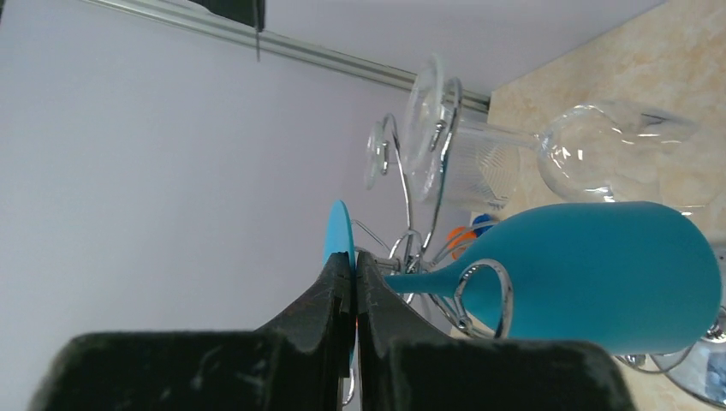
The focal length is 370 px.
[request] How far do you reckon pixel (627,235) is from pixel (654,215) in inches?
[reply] 0.9 in
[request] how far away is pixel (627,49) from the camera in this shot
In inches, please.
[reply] 19.3 in
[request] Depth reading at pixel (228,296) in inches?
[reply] 28.4 in
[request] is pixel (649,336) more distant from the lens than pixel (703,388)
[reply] no
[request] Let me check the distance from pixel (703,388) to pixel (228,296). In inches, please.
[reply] 27.2 in
